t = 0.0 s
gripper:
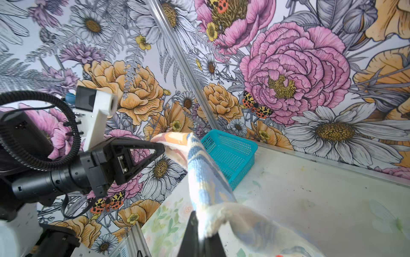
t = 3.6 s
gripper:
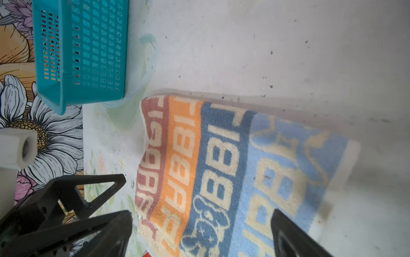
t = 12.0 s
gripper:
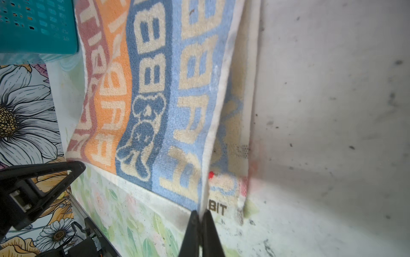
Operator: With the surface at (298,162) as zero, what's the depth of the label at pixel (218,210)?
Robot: 0.043m
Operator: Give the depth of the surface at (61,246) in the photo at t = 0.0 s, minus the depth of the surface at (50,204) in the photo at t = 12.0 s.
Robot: 0.163m
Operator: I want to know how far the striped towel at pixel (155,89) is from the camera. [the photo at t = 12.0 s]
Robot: 0.139m
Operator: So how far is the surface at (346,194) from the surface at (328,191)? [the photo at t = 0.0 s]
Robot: 0.045m
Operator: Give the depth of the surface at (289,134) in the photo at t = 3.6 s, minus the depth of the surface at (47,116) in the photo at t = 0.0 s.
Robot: -0.393m
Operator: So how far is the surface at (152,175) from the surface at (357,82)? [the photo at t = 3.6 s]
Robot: 0.248m
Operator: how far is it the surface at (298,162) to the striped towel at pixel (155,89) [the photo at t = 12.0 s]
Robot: 0.130m
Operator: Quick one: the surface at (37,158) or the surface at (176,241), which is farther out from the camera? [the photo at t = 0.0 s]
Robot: The surface at (176,241)
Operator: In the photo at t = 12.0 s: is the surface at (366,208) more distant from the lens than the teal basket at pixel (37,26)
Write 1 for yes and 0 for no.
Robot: 0
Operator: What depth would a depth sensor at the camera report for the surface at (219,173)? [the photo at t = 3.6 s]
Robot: 0.163m
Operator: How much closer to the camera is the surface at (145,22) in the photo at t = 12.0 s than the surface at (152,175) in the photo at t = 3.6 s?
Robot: 0.098m
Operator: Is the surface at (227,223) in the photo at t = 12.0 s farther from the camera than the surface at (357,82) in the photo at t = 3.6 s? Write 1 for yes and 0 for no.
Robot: 1
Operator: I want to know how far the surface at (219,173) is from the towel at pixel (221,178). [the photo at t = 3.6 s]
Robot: 0.006m
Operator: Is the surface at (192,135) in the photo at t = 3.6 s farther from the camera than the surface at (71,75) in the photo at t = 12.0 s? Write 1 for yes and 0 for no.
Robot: 0
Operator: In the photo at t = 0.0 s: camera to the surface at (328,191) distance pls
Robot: 0.492m
